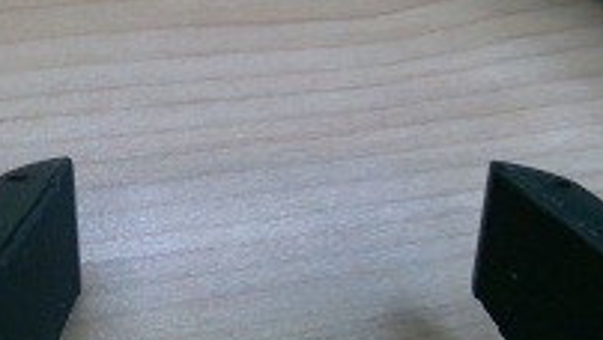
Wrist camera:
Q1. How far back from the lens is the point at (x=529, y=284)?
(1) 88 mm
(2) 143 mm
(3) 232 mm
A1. 1

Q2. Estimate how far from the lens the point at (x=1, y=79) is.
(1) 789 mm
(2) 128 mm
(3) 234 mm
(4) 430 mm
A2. 2

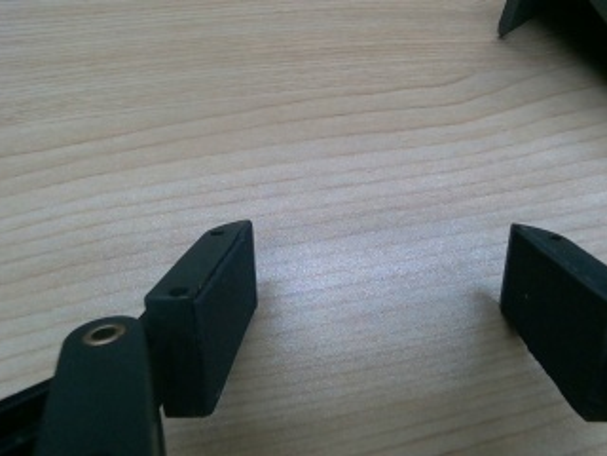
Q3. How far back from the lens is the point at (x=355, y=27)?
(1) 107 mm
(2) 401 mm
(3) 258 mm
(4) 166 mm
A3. 4

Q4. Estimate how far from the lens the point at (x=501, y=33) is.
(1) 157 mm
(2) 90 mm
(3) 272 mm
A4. 1

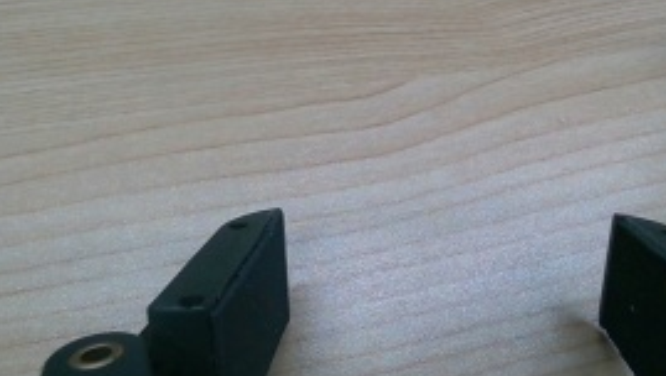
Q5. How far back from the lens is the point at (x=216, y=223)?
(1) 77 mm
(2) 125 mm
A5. 2

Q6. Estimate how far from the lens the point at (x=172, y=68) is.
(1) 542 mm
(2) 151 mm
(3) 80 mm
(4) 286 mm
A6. 2

